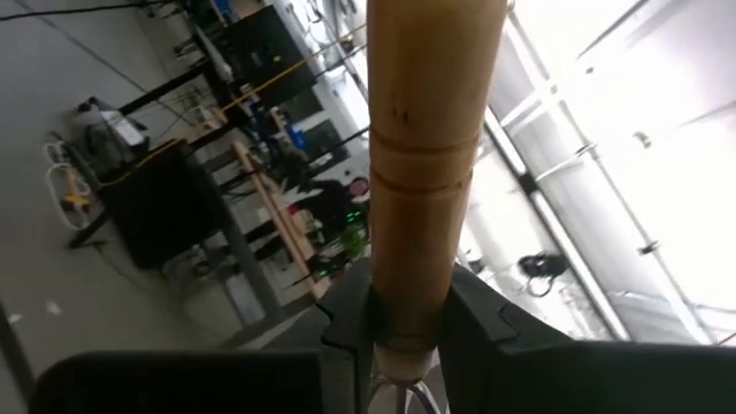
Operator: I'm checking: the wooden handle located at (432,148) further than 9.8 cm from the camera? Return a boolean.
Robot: false
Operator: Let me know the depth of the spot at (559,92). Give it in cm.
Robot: 281.6 cm
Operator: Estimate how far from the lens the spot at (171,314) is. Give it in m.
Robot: 2.325 m
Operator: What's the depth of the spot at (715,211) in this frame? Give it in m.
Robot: 2.245 m
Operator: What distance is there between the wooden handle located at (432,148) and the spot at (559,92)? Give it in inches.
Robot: 128.0 in
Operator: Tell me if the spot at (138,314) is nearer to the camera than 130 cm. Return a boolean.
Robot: false
